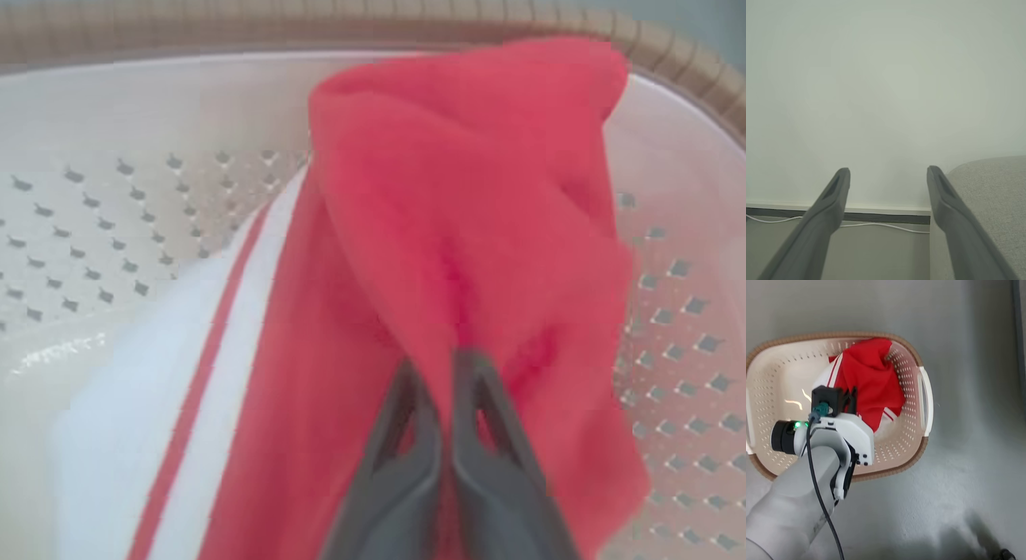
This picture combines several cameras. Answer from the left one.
- For this image, is pixel (x=12, y=228) less than 10 centimeters away from the camera? Return a boolean.
= False
- For this image, is pixel (x=169, y=226) less than 10 centimeters away from the camera? Return a boolean.
= False
- For this image, is pixel (x=724, y=234) less than 7.9 centimeters away from the camera? Return a boolean.
= False
- For this image, is pixel (x=17, y=282) less than 30 centimeters away from the camera? Return a boolean.
= True
